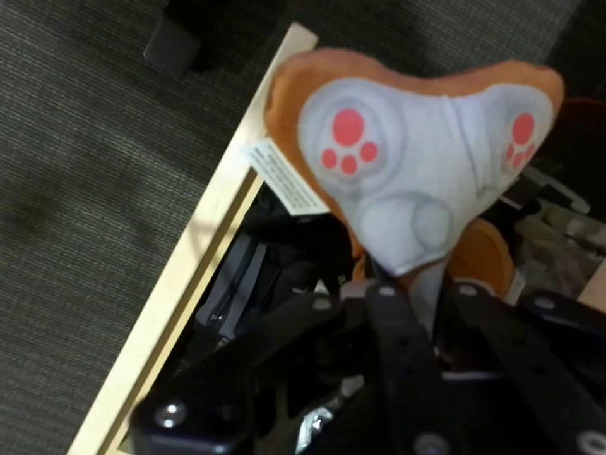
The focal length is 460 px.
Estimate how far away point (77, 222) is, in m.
0.979
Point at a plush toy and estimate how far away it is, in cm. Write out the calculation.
Position in the image: (418, 152)
Edges: (278, 70), (493, 201)
Span in pixels = √((493 - 278)² + (201 - 70)²) = 252 px
Physical span ≈ 7.3 cm
Depth = focal length · physical span / span in pixels = 460 · 7.3 / 252 = 13.3 cm
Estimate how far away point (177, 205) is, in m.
0.989
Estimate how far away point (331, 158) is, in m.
0.131
